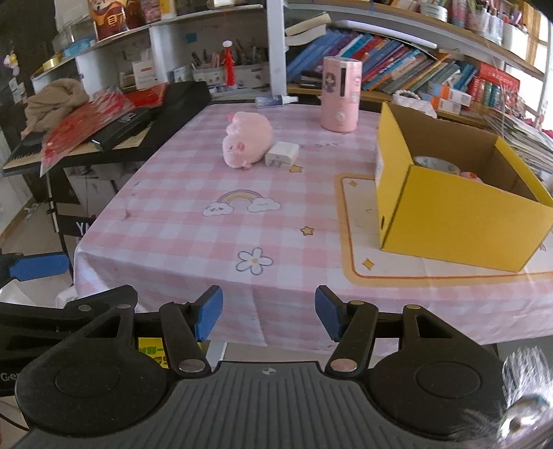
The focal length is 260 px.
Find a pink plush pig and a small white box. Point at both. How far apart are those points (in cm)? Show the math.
Pink plush pig: pixel (246, 140), depth ≈ 38.8 cm
Small white box: pixel (282, 154), depth ≈ 39.7 cm
Difference across the image ≈ 6.0 cm
Depth difference = 39.7 − 38.8 = 0.9 cm
Total distance = √(difference across the image² + depth difference²) = √(6.0² + 0.9²) = 6.1 cm
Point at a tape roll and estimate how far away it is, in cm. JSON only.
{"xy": [437, 164], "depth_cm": 36.1}
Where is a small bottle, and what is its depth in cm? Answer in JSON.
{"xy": [276, 100], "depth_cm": 63.5}
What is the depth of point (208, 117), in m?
0.62
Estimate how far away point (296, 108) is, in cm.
63.6
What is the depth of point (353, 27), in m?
0.52
